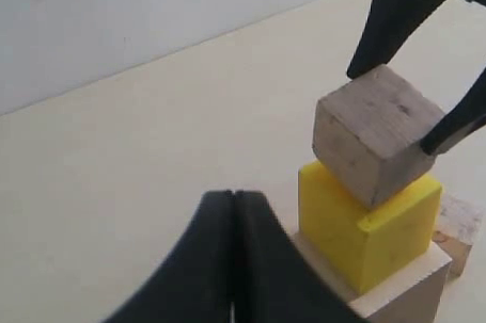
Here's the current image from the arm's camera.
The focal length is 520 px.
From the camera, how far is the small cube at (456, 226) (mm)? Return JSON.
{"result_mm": 409}
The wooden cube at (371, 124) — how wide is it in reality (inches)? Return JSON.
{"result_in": 2.6}
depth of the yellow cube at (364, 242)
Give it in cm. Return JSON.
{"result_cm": 29.7}
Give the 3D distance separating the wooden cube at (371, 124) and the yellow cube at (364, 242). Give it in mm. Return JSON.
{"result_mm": 69}
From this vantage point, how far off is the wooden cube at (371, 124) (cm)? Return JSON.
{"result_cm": 28.5}
